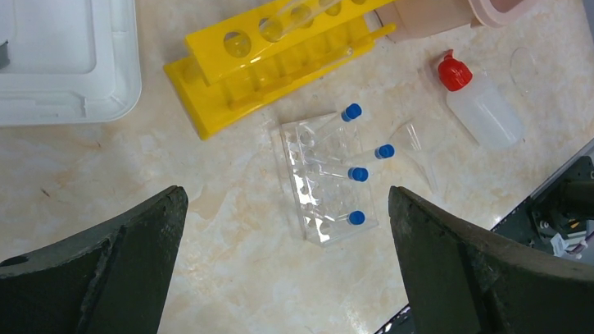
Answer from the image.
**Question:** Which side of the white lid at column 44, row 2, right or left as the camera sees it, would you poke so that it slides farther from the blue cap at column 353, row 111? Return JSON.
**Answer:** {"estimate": "right"}

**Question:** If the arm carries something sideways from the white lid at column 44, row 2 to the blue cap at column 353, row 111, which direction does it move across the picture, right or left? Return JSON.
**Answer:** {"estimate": "right"}

